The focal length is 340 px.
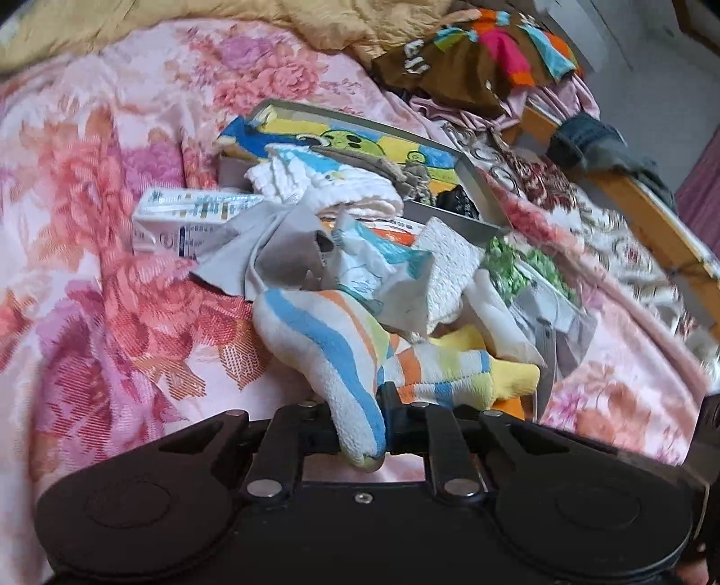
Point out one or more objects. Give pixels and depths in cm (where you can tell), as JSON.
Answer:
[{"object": "wooden bed rail", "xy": [653, 212]}, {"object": "white medicine carton", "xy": [189, 221], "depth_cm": 20.6}, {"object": "green-patterned packet", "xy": [518, 266]}, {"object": "floral bedspread", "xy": [113, 293], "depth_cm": 15.9}, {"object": "striped sock", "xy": [315, 333]}, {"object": "open grey box", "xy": [450, 216]}]

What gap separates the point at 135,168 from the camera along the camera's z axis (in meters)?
0.261

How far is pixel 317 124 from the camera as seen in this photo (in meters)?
0.491

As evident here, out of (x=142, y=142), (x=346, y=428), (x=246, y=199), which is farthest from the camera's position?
(x=142, y=142)

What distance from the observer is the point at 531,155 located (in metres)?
0.566

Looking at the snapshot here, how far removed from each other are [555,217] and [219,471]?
22.20 inches

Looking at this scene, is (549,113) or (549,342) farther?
(549,113)

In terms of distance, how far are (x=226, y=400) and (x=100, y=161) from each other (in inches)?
9.26

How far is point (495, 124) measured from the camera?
618 millimetres

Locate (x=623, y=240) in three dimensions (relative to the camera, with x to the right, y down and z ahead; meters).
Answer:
(0.438, -0.119, 0.436)

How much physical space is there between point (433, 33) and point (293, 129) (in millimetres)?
540

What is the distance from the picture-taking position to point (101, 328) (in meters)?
0.130

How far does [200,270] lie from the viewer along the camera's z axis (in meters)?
0.189

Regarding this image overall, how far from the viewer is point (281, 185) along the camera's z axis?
27.4 centimetres

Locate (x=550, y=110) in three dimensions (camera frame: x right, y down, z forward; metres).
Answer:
(0.447, -0.479, 0.612)

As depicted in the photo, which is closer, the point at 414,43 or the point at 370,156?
the point at 370,156

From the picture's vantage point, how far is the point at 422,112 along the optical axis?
2.158 ft
